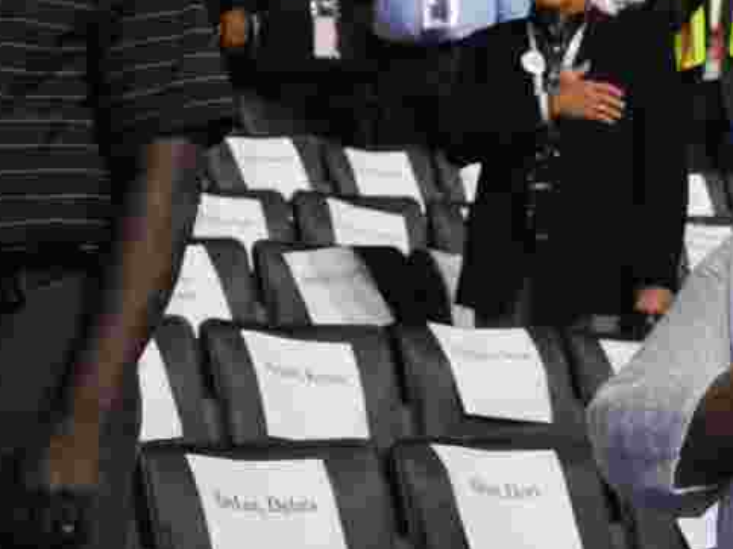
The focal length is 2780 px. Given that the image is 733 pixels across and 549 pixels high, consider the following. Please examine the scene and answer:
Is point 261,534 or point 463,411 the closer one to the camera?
point 261,534

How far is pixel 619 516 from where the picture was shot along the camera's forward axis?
19.2 ft

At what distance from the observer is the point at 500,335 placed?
6.81m

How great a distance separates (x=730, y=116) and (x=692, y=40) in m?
0.34

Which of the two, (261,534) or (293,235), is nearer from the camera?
(261,534)

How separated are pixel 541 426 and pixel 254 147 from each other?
3313mm

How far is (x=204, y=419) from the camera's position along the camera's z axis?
20.7ft

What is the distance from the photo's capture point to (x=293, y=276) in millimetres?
7830

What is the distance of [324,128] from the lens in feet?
35.3

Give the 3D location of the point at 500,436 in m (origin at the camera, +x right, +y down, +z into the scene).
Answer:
(0.29, 0.35, 6.11)

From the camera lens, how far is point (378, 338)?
21.7 ft

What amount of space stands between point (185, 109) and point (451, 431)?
3669 mm

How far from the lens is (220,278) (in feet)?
25.1

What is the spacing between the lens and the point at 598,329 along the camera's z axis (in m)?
7.29

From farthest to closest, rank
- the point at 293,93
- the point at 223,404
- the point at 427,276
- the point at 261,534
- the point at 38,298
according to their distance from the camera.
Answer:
the point at 293,93 → the point at 427,276 → the point at 223,404 → the point at 261,534 → the point at 38,298

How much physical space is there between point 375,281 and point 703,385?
466 centimetres

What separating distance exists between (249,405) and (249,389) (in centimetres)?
4

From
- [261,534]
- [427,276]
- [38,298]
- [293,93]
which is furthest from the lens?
[293,93]

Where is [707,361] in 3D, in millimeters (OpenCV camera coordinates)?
(413, 106, 3362)

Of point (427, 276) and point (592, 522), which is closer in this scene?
point (592, 522)

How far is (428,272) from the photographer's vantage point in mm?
8145

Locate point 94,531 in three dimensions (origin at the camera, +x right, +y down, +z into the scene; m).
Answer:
(-0.28, 0.27, 2.91)

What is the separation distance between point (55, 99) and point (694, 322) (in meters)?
0.90
